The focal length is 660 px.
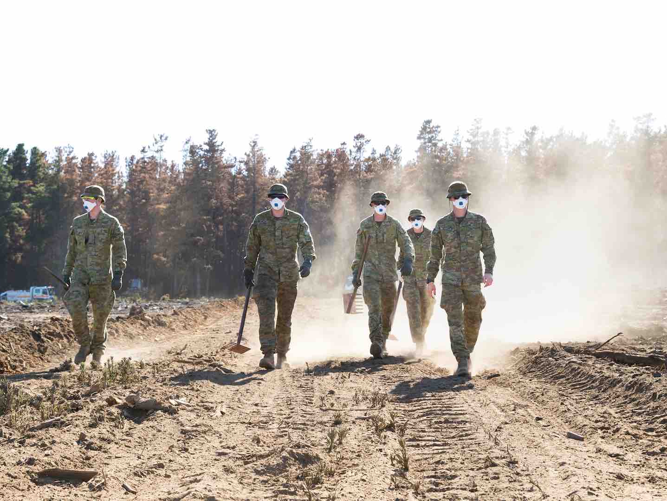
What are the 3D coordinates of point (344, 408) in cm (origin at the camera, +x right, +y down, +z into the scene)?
(10, 156, 653)

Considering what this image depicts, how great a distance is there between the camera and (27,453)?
4.75m

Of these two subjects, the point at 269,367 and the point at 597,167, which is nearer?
the point at 269,367

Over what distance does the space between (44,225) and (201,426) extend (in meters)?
69.7

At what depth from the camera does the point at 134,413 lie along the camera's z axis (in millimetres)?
6161

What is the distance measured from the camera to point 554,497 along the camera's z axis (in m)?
3.97

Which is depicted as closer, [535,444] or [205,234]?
[535,444]

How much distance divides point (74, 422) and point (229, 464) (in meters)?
1.72

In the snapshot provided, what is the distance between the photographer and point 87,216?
10535mm

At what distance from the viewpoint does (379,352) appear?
10972 mm

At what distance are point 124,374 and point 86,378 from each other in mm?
500

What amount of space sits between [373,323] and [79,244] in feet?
16.3

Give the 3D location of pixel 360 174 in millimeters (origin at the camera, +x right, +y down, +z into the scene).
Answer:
(2783, -7867, 68638)

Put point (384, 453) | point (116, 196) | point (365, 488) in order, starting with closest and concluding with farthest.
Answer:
1. point (365, 488)
2. point (384, 453)
3. point (116, 196)

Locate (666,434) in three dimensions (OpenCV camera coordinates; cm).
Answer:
(281, 155, 564)

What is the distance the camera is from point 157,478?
175 inches

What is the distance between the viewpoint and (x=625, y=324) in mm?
17355

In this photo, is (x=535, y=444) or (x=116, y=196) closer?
(x=535, y=444)

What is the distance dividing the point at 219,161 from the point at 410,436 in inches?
2244

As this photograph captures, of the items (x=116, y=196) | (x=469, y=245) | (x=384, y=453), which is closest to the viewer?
(x=384, y=453)

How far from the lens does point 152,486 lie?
428 cm

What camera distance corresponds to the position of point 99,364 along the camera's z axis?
9.95 metres

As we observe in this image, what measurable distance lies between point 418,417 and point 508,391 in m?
2.10
